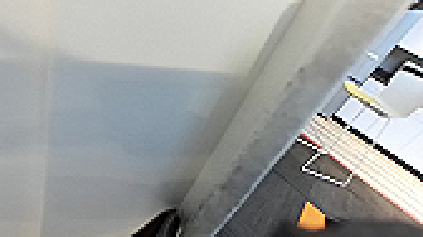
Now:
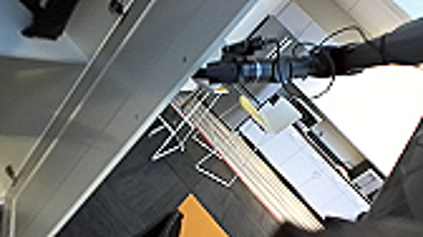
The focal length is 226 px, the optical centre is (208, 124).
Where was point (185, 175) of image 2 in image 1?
[294, 180]
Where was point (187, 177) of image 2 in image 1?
[297, 182]
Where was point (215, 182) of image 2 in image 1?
[328, 183]
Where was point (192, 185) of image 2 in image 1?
[305, 190]
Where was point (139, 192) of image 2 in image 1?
[256, 207]
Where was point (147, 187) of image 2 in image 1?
[261, 200]
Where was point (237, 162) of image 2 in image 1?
[348, 156]
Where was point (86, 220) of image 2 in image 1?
out of view
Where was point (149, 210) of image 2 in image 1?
[271, 225]
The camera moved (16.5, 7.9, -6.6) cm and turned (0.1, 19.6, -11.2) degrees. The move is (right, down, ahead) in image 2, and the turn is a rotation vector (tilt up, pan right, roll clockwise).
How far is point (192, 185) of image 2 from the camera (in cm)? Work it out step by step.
Match in image 1: (305, 190)
Lens distortion: small
Corrected for the turn = (305, 190) rotated by (-0.1, -19.6, 11.2) degrees = (210, 195)
Parallax in x = 210 - 192 = 18 px
Pixels from centre = 210 - 208 = 2 px
Depth = (focal length * move right - pixels from centre * move ahead) / parallax = (226 * 16.5 - 2 * (-6.6)) / 18 = (3729 - (-13.2)) / 18 = 3742.2 / 18 = 207.9 cm
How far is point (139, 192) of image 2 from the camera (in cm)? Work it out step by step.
Match in image 1: (256, 207)
Lens distortion: small
Corrected for the turn = (256, 207) rotated by (-0.1, -19.6, 11.2) degrees = (161, 207)
Parallax in x = 161 - 139 = 22 px
Pixels from centre = 161 - 208 = -47 px
Depth = (focal length * move right - pixels from centre * move ahead) / parallax = (226 * 16.5 - (-47) * (-6.6)) / 22 = (3729 - 310.2) / 22 = 3418.8 / 22 = 155.4 cm
